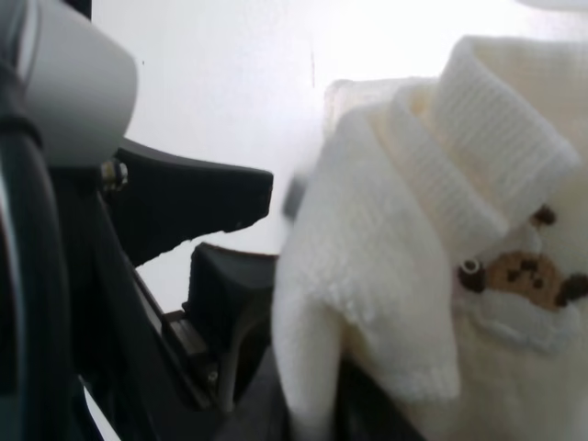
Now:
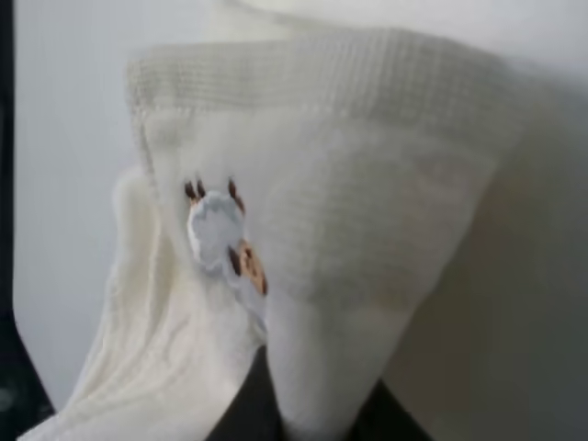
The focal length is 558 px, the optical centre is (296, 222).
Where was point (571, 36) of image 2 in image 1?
out of view
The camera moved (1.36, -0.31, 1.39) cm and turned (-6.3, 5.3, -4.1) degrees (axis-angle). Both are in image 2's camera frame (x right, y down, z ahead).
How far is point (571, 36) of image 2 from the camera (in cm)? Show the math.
Same point in image 1: out of view, so can't triangulate
Depth by eye ≈ 10.8 cm
